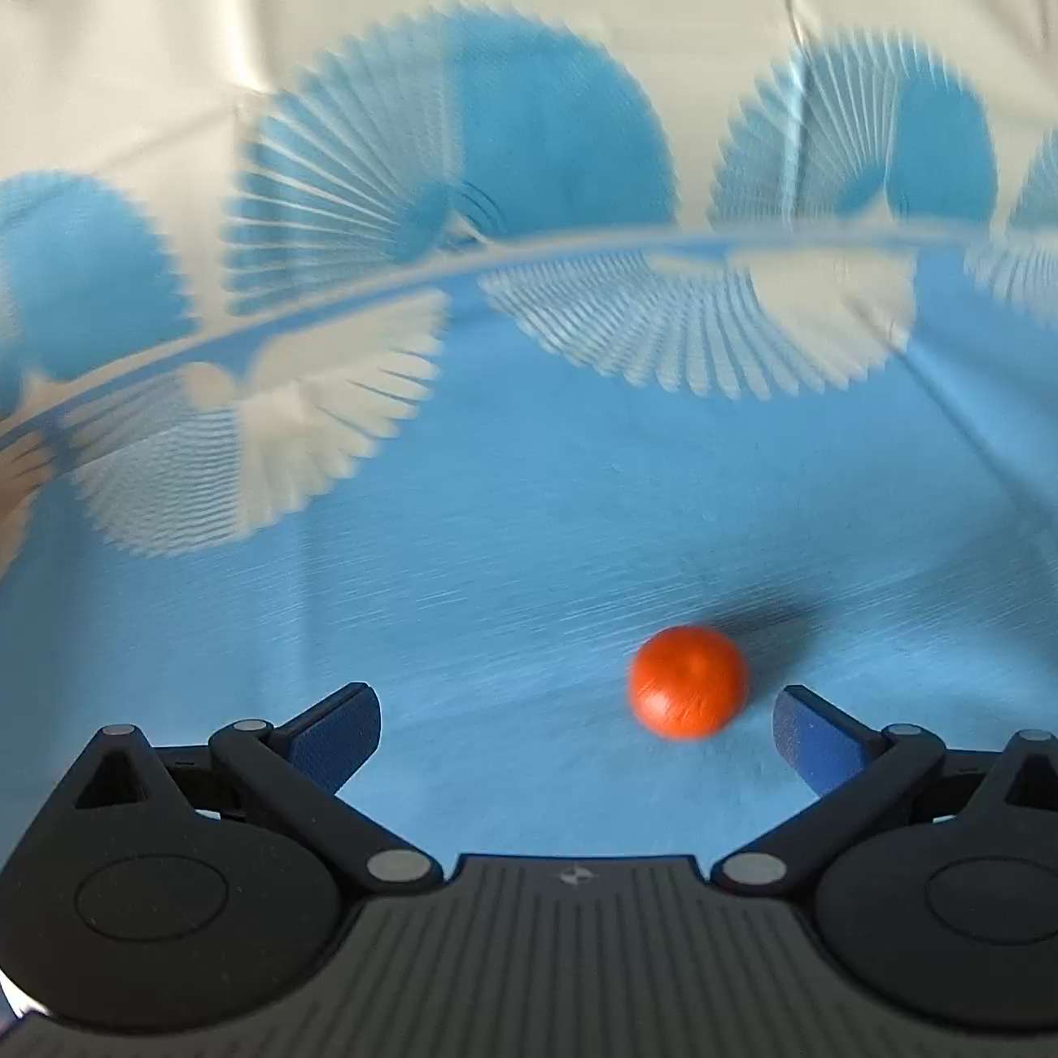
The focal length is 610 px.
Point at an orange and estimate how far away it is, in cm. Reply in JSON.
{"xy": [686, 677], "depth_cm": 17.1}
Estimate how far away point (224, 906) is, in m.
0.047
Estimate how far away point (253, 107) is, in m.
0.224
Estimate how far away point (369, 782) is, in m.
0.183
